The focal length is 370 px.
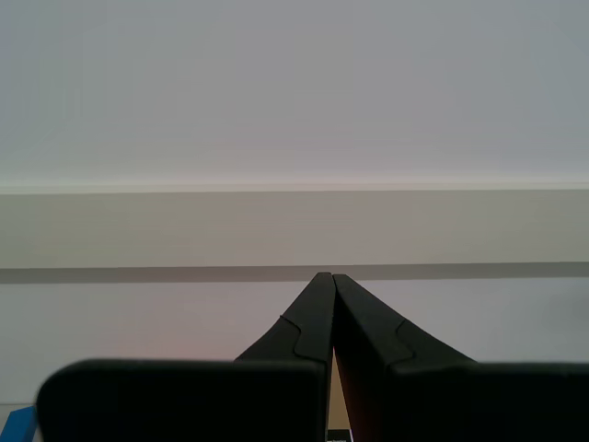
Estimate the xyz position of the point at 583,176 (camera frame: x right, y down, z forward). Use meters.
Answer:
(0.353, -0.054, 0.439)

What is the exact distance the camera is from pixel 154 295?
1.623 ft

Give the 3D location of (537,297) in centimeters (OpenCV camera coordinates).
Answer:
(33.4, 10.6, 49.3)

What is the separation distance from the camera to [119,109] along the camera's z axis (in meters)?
0.412

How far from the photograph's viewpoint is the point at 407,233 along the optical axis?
46.6 centimetres

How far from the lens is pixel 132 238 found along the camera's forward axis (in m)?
0.480

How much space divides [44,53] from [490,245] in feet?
1.890

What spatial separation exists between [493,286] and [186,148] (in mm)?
435

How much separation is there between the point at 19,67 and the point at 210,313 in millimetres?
369

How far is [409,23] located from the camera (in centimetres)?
37.0

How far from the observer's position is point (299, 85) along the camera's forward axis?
398mm

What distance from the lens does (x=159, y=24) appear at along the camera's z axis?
0.373 meters

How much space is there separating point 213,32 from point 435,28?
22.9 centimetres

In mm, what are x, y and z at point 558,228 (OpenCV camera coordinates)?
(336, 10, 458)

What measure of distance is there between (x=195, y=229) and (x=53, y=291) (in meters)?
0.218

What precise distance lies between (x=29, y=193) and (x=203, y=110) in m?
0.260

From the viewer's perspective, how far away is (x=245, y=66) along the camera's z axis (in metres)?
0.390

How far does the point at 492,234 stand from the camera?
463mm
